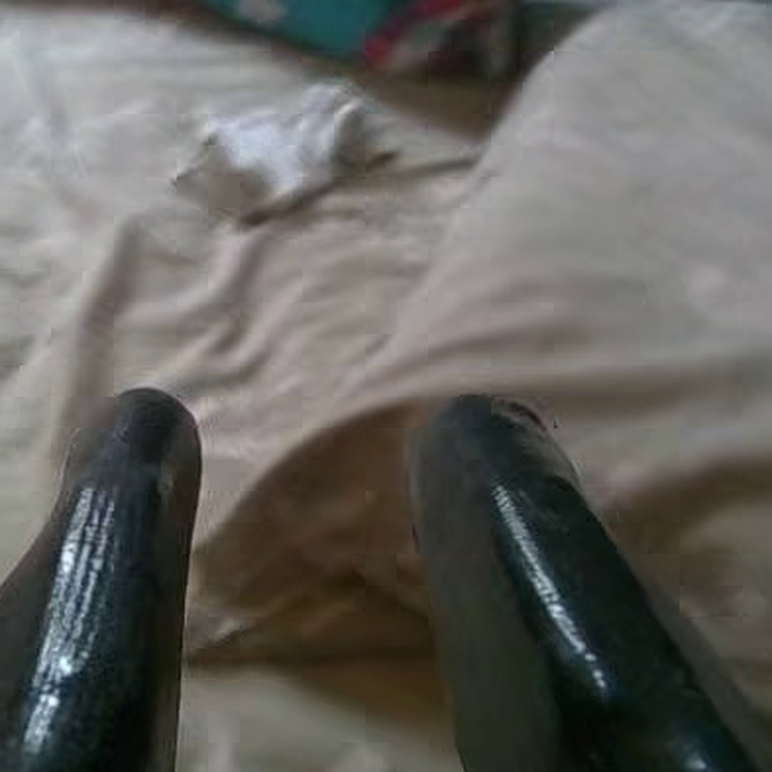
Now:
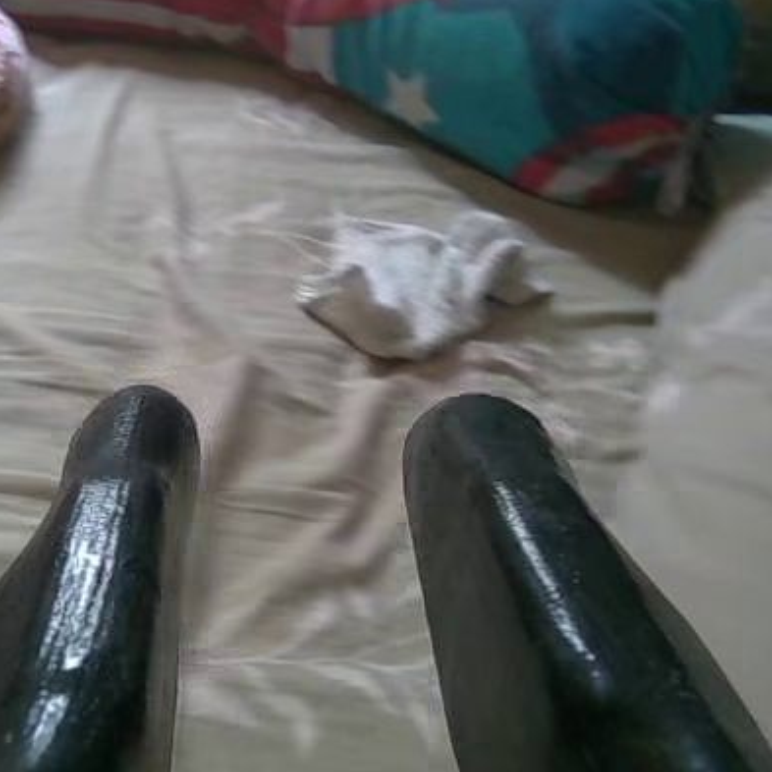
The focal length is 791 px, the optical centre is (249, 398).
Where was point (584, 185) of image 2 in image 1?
[415, 57]
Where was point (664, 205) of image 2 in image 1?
[487, 70]
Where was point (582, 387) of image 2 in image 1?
[425, 222]
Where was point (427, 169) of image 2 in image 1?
[281, 62]
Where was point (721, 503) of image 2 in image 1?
[509, 249]
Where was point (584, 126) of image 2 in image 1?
[409, 0]
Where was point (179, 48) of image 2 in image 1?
out of view
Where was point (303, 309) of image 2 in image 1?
[174, 185]
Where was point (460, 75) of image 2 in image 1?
out of view
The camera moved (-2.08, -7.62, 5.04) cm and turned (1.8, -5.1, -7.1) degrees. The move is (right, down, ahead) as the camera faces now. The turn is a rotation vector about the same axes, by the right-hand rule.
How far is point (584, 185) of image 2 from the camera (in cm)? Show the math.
In image 1: (415, 57)
Lens distortion: small
Corrected for the turn = (415, 57) rotated by (-1.8, 5.1, 7.1) degrees = (528, 106)
Shift in y = 106 - 185 = -79 px
Pixels from centre = 106 - 398 = -292 px
Depth = (focal length · move down - pixels from centre · move ahead) / shift = (791 · (-7.62) - (-292) · 5.04) / (-79) = (-6027.42 - (-1471.68)) / (-79) = -4555.74 / (-79) = 57.7 cm
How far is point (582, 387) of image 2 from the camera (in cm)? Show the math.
In image 1: (425, 222)
Lens distortion: small
Corrected for the turn = (425, 222) rotated by (-1.8, 5.1, 7.1) degrees = (519, 272)
Shift in y = 272 - 387 = -115 px
Pixels from centre = 272 - 398 = -126 px
Depth = (focal length · move down - pixels from centre · move ahead) / shift = (791 · (-7.62) - (-126) · 5.04) / (-115) = (-6027.42 - (-635.04)) / (-115) = -5392.38 / (-115) = 46.9 cm
